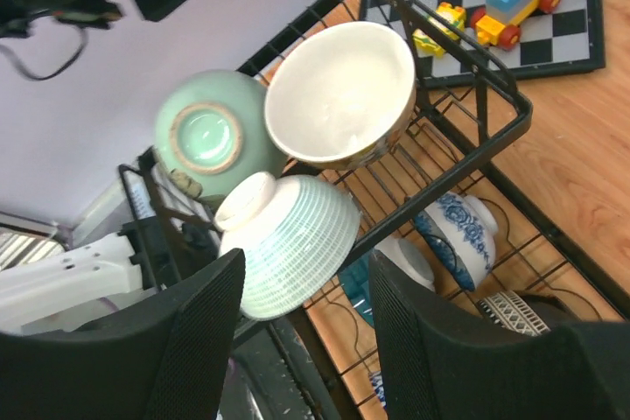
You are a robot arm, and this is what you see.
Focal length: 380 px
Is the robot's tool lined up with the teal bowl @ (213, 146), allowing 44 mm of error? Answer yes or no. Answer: No.
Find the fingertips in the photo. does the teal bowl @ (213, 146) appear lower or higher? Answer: Higher.
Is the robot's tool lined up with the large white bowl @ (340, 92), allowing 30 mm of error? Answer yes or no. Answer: No.
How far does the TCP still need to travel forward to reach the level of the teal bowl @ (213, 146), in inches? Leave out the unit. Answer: 5.2
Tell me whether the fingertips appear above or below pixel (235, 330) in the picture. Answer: Above.
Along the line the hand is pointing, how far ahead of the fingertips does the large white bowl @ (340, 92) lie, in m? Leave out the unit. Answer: 0.184
